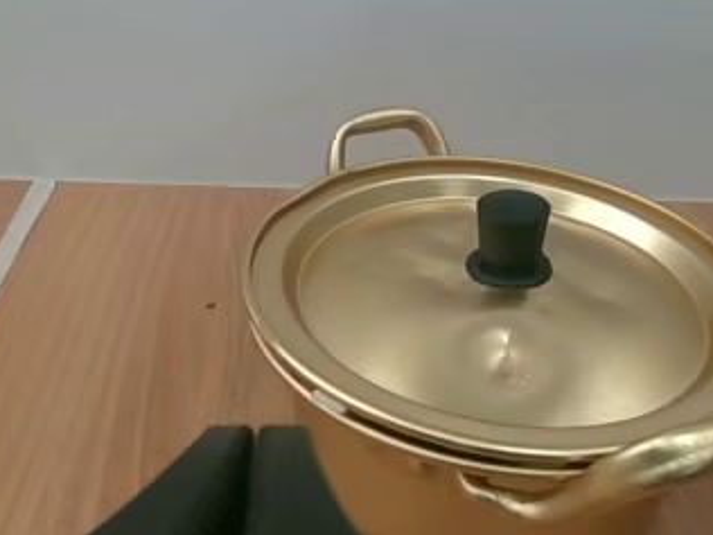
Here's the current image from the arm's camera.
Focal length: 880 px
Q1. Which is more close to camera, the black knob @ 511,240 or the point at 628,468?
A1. The point at 628,468, I think.

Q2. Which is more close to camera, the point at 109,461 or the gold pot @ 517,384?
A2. The gold pot @ 517,384, I think.

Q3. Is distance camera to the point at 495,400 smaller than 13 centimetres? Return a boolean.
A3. false

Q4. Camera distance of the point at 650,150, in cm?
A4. About 49.1 centimetres from the camera.

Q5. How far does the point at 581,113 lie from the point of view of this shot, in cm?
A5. About 47.8 centimetres.

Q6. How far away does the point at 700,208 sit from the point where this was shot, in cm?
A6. I'd say 50.0 centimetres.

